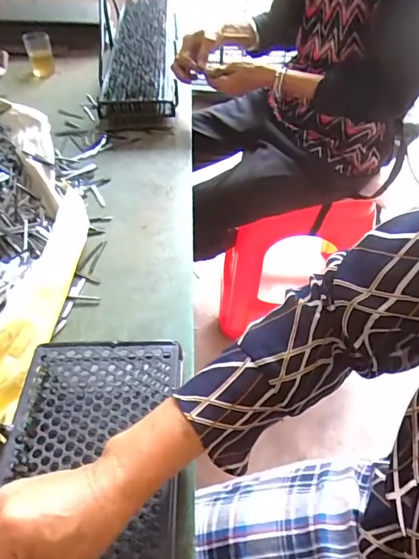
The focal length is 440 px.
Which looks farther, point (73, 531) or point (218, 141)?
point (218, 141)

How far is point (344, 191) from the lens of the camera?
3.062 feet

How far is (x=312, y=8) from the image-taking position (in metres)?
0.953

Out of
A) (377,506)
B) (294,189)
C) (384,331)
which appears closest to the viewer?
(384,331)

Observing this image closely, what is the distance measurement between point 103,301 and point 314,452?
0.728 m

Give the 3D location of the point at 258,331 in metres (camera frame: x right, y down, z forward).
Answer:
(0.039, 0.042, 0.355)

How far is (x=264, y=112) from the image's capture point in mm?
1012

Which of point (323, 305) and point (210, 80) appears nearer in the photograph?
point (323, 305)

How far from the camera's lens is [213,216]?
90.6 centimetres

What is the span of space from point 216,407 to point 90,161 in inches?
24.89

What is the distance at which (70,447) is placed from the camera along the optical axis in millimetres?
391

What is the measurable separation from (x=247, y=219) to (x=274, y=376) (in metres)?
0.624

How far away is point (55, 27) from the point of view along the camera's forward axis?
124.9 centimetres

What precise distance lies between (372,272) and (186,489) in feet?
0.855

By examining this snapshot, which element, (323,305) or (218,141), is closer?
(323,305)

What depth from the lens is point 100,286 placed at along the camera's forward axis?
609mm

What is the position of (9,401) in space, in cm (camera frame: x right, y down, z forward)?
(-20.9, 12.7, 47.0)

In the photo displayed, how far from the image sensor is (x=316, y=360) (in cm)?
34.4

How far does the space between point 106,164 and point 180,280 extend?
331 mm

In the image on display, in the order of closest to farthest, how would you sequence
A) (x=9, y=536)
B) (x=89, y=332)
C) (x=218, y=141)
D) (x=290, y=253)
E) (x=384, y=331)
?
(x=9, y=536)
(x=384, y=331)
(x=89, y=332)
(x=218, y=141)
(x=290, y=253)

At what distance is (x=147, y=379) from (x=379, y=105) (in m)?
0.854

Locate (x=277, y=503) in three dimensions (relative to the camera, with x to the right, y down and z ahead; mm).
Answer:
(69, 227, 454)

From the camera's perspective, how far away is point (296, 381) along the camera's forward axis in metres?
0.342
